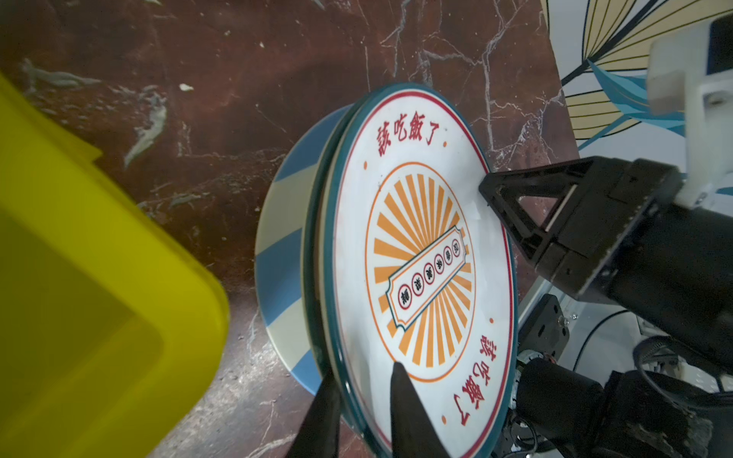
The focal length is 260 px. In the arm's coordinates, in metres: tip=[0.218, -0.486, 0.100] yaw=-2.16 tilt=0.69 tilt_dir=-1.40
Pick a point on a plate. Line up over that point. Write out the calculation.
Plate: at (418, 291)
Going straight down, the gripper lands at: (364, 377)
Offset right in the picture ≈ 0.052 m
Offset up in the picture ≈ 0.017 m
Picture right, in the arm's axes = (cos(yaw), sin(yaw)) = (cos(-2.16), sin(-2.16)) = (-0.556, -0.831)
Picture up, in the arm's axes = (-sin(yaw), cos(yaw)) = (0.831, -0.556)
Move = offset right × picture right + offset up × picture up = 0.052 × (-0.556, -0.831) + 0.017 × (0.831, -0.556) = (-0.015, -0.053) m
New position = tip + move = (0.218, -0.486) + (-0.015, -0.053) = (0.203, -0.539) m
Distance to move = √((-0.015)² + (-0.053)²) = 0.055 m
Lined up before moving (within 0.02 m)? 0.055 ≥ 0.02, so no
